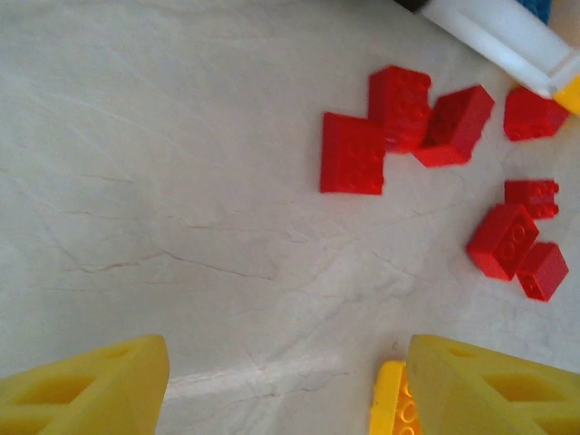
Measured point to point, pixel x=520, y=180 and the yellow brick at x=390, y=403 are 19.0 centimetres apart.
Measured from the camera, the farther of pixel x=520, y=180 and the yellow brick at x=390, y=403 is pixel x=520, y=180.
The photo places pixel x=402, y=383 at a depth of 21.7 centimetres.
Between pixel x=294, y=89 and pixel x=77, y=234, the nearer to the camera turns out to be pixel x=77, y=234.
The estimated distance from pixel x=294, y=89 to pixel x=77, y=234 is 13.3 centimetres.
From the viewpoint of this photo, pixel x=469, y=401 is 6.4 centimetres away.
Ranking pixel x=56, y=291 and pixel x=542, y=71 by depth, the farther comes out as pixel x=542, y=71.
